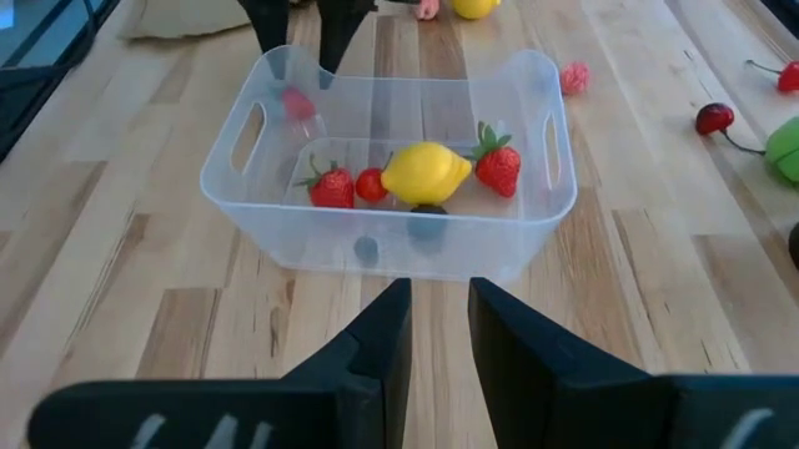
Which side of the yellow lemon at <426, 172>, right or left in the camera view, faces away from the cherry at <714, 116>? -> left
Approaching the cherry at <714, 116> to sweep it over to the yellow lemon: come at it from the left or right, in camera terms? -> right
